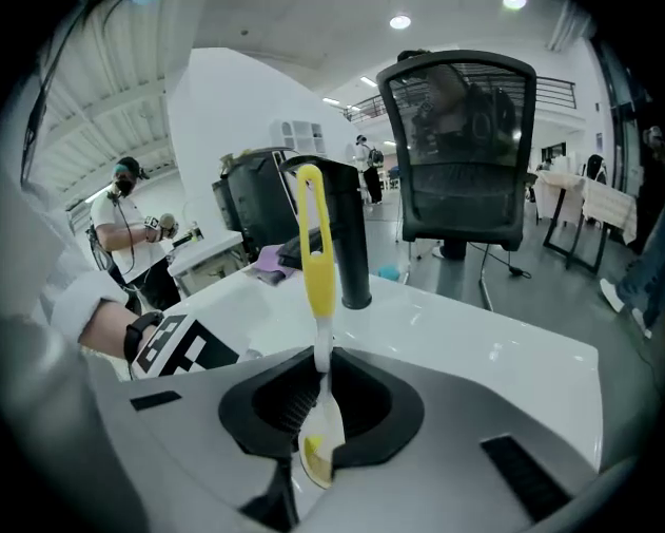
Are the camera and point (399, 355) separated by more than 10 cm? yes
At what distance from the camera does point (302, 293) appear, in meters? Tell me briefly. Point (302, 293) is at a depth of 0.284 m.
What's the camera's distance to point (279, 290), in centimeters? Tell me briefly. Measured from the camera, point (279, 290) is 31.1 cm away.
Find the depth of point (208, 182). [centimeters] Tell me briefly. Point (208, 182) lies at roughly 146.2 cm from the camera.
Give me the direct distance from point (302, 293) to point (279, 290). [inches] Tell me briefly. The direct distance between point (302, 293) and point (279, 290) works out to 2.3 in.
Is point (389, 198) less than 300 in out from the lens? yes
